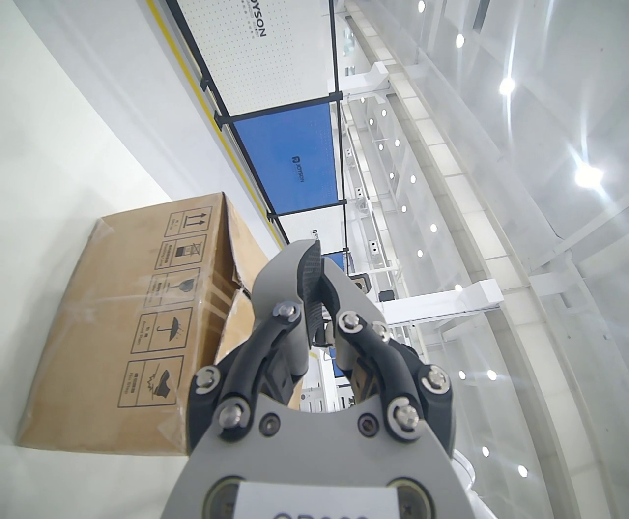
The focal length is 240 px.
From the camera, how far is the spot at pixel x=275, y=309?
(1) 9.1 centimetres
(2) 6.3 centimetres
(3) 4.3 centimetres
1

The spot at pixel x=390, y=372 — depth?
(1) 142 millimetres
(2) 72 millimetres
2

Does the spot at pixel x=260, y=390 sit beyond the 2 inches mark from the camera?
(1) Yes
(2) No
1

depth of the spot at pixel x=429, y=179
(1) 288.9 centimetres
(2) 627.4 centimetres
2

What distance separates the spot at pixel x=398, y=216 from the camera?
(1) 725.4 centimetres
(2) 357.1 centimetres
1

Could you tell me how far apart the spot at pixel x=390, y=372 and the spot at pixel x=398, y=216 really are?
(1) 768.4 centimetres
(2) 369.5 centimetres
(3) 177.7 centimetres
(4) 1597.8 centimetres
1

